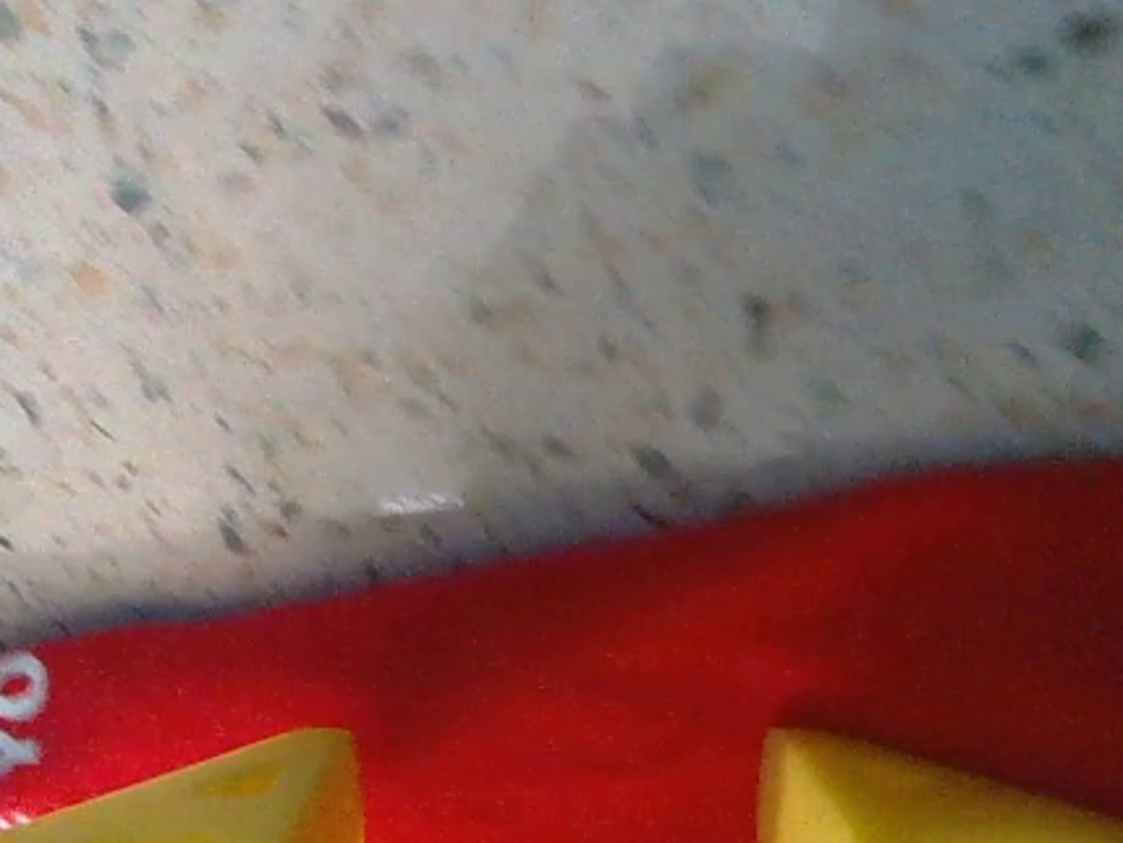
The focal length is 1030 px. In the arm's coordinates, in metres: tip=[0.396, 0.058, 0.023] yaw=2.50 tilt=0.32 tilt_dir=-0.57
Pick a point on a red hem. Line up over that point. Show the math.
Red hem: at (749, 598)
Spot straight below the gripper: (562, 768)
Offset right in the image ≈ 0.014 m
Offset up in the image ≈ 0.021 m
Image right, in the arm's axes = (cos(yaw), sin(yaw)) = (cos(2.50), sin(2.50)) = (-0.801, 0.598)
Image up, in the arm's axes = (-sin(yaw), cos(yaw)) = (-0.598, -0.801)
Move = offset right · image right + offset up · image up = 0.014 · (-0.801, 0.598) + 0.021 · (-0.598, -0.801) = (-0.024, -0.008) m
New position = tip + move = (0.396, 0.058) + (-0.024, -0.008) = (0.372, 0.050) m
Length of the move = √((-0.024)² + (-0.008)²) = 0.025 m
Lined up before the move (within 0.02 m)? 0.025 ≥ 0.02, so no
